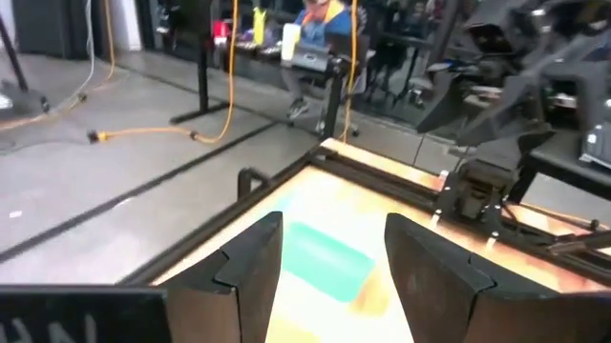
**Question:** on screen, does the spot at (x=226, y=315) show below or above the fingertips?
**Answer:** Below.

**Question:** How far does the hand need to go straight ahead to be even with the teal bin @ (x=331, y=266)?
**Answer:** ~12.3 inches.

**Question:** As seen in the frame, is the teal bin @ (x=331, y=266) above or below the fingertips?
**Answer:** Below.

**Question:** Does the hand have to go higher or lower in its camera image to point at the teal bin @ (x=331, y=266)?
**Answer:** Down.

